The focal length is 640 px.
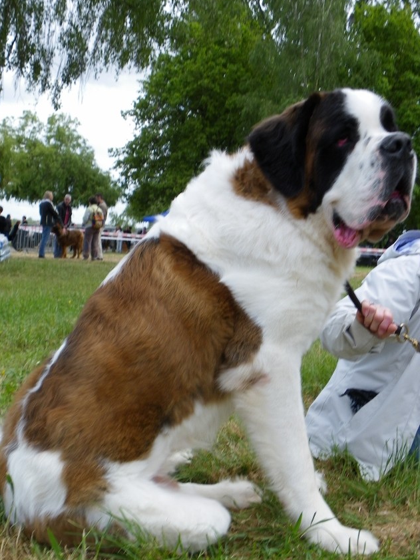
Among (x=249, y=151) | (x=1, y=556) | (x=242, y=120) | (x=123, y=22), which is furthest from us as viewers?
(x=242, y=120)

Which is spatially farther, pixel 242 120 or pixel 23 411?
pixel 242 120

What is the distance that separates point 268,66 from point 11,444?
25624 millimetres

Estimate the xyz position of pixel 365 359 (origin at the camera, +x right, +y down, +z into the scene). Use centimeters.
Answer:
(77, 40, 319)

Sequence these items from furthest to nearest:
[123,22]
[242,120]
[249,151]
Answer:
1. [242,120]
2. [123,22]
3. [249,151]

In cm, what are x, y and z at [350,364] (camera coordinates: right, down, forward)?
(72, 44, 329)

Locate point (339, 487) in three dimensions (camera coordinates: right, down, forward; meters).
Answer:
(0.58, 0.92, 2.84)

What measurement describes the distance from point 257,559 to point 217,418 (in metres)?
0.50

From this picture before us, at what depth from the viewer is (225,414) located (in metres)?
2.39

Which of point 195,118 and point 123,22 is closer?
point 123,22

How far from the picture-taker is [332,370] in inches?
190

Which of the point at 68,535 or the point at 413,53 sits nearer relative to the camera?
the point at 68,535

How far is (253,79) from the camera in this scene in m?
29.0

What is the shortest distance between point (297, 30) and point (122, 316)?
24.2 metres

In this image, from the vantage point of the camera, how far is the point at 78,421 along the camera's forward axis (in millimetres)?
2038

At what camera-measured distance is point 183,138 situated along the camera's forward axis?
105 ft

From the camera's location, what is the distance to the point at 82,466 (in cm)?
201

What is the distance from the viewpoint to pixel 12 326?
5.80 meters

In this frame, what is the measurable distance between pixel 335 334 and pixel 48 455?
4.74 feet

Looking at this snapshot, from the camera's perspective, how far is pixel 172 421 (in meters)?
2.18

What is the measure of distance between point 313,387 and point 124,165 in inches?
1211

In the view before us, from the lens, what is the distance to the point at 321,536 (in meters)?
2.22

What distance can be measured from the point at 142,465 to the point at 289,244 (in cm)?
93
